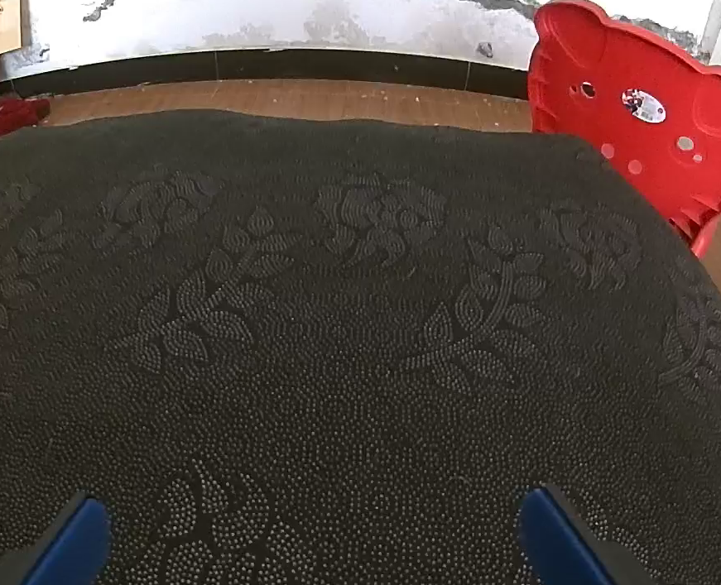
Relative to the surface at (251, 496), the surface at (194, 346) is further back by 54 mm.
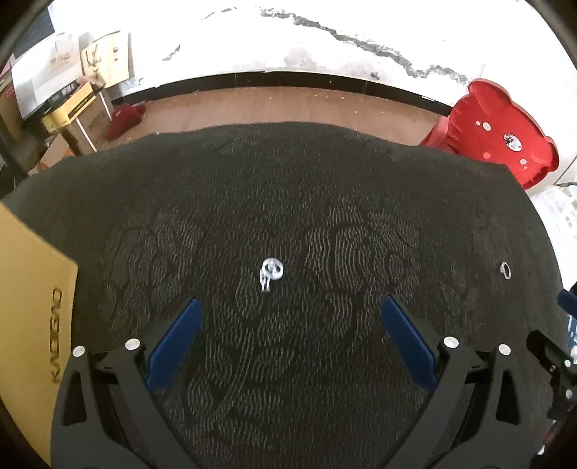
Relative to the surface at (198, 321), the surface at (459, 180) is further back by 94 mm.
